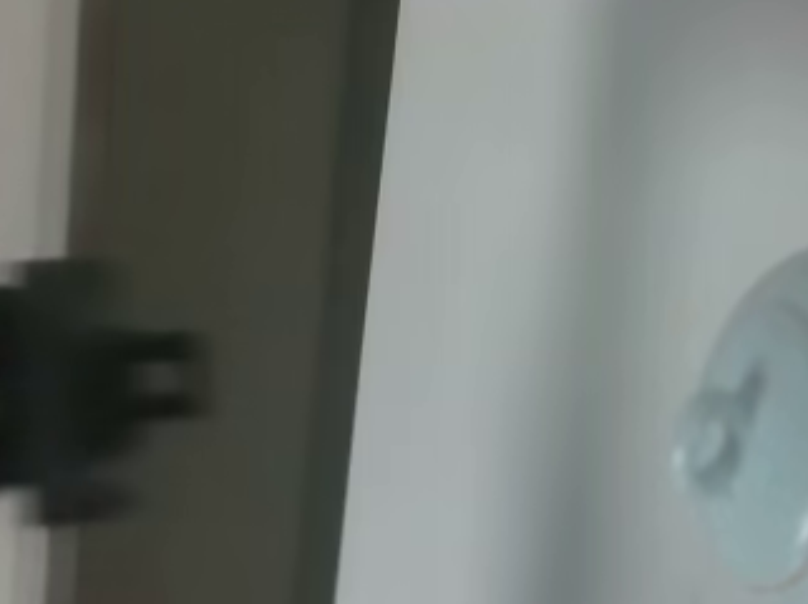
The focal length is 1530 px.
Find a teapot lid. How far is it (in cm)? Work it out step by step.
Pixel: (761, 431)
Endpoints: (758, 305), (758, 585)
Apparent span = 585 - 305 = 280 px
Actual span ≈ 4.3 cm
Depth = focal length × actual span / apparent span = 1530 × 4.3 / 280 = 23.5 cm
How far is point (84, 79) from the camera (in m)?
0.93
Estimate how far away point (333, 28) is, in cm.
102.1
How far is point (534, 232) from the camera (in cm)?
54.8
